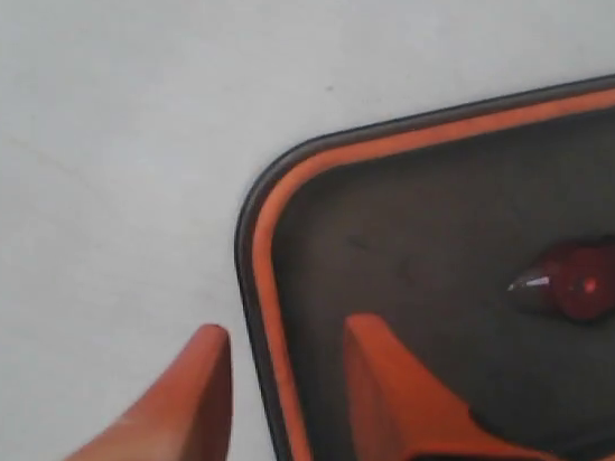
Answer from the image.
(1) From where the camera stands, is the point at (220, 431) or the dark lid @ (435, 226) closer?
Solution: It looks like the point at (220, 431) is nearer.
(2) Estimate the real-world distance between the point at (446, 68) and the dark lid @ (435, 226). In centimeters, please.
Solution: The distance is about 6.0 cm.
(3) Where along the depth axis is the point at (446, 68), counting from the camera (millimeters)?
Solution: 212 mm from the camera.
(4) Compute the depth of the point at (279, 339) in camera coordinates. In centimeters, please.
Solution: Approximately 19.3 cm.
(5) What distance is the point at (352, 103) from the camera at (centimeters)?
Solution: That's 20.5 cm.
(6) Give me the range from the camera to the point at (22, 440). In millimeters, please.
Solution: Somewhere near 190 mm.
